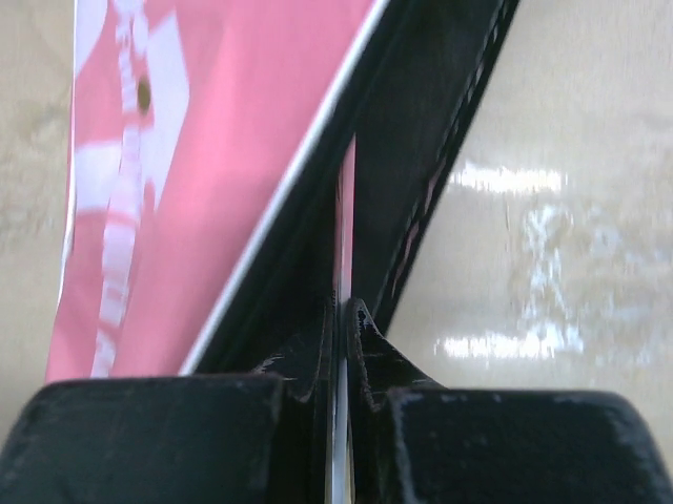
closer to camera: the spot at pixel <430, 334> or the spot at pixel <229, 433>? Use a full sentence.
Comparing the spot at pixel <430, 334> and the spot at pixel <229, 433>, the smaller distance from the camera belongs to the spot at pixel <229, 433>.
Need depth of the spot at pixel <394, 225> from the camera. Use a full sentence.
The picture puts the spot at pixel <394, 225> at a depth of 20.9 cm.
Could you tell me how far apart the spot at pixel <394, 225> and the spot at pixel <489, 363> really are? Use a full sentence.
The vector from the spot at pixel <394, 225> to the spot at pixel <489, 363> has a length of 8.7 cm.
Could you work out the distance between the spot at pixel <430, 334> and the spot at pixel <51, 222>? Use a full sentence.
The distance of the spot at pixel <430, 334> from the spot at pixel <51, 222> is about 21.4 cm.
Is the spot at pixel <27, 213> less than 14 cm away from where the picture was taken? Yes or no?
no
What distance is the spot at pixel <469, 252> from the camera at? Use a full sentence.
Measured from the camera, the spot at pixel <469, 252> is 20.9 cm away.
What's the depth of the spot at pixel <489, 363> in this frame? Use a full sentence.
The spot at pixel <489, 363> sits 21.2 cm from the camera.
